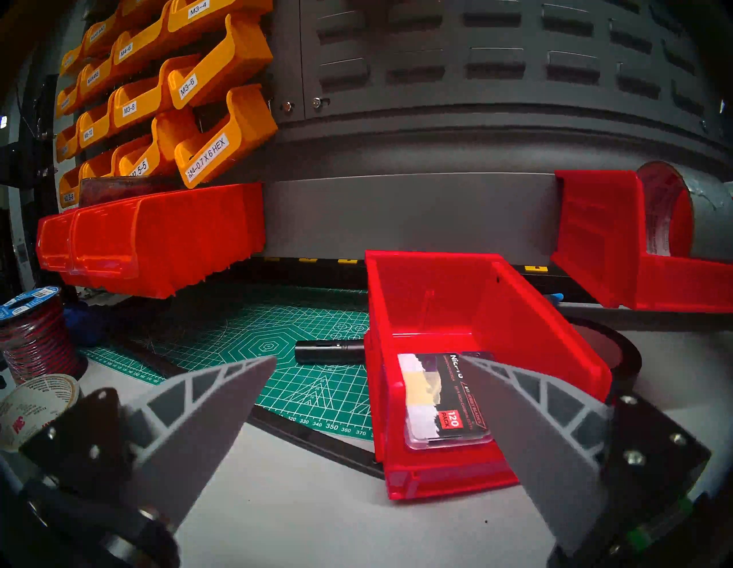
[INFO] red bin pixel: x=456, y=314
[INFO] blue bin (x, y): no blue bin in this image
